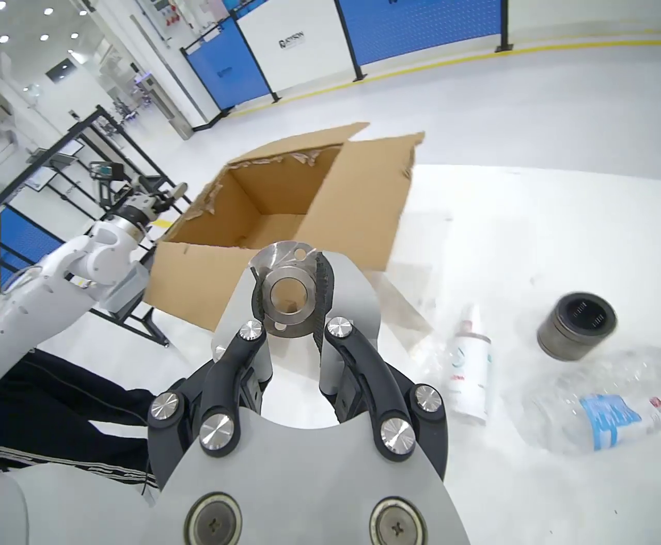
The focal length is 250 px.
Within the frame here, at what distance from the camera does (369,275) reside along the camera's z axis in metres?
0.43

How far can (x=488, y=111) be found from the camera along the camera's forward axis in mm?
1552

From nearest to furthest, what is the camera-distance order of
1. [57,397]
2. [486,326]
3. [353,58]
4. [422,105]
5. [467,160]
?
[486,326] → [57,397] → [467,160] → [422,105] → [353,58]

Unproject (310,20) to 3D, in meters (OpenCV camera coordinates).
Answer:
(-0.056, -2.644, 2.493)

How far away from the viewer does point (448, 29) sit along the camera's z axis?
79.59 inches

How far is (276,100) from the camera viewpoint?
139.60 inches

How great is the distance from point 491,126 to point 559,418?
1821mm

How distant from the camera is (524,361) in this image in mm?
274

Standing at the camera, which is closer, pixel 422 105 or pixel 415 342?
pixel 415 342

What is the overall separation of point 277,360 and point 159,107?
17.952ft

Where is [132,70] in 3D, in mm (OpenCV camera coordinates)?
(-3175, -3417, 4043)

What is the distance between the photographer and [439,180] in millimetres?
492

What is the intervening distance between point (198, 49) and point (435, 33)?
3.35 metres

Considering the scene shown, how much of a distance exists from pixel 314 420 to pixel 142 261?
168.4 cm

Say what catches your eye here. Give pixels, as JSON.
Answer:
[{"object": "metal flange", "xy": [283, 257]}]

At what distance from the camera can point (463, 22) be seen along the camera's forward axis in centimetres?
192.4

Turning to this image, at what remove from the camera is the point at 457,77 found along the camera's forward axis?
1948 mm

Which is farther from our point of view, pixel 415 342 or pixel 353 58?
pixel 353 58
